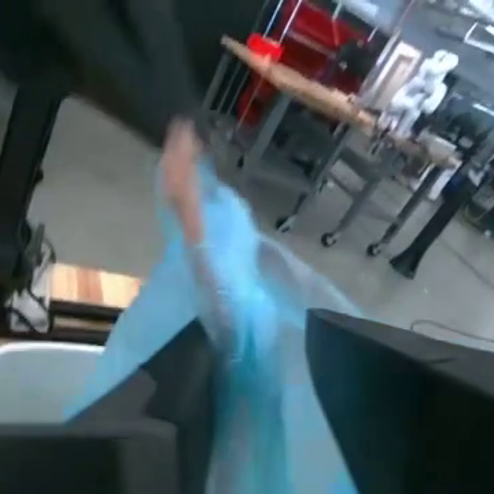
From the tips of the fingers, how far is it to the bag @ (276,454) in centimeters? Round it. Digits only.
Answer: 3
